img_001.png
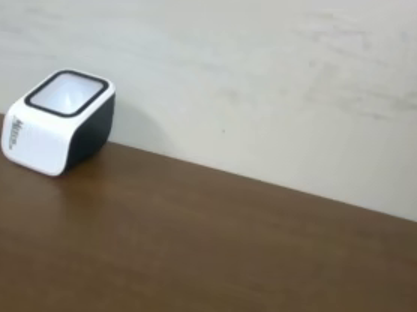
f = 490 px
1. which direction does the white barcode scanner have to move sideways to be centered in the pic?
right
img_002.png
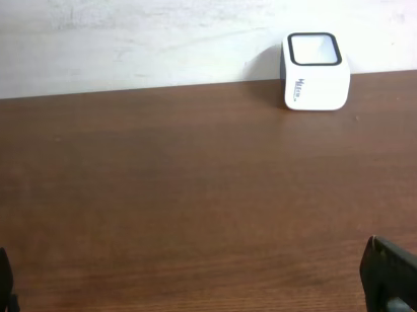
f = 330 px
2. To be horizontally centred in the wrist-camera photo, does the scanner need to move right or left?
left
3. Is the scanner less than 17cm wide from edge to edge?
yes
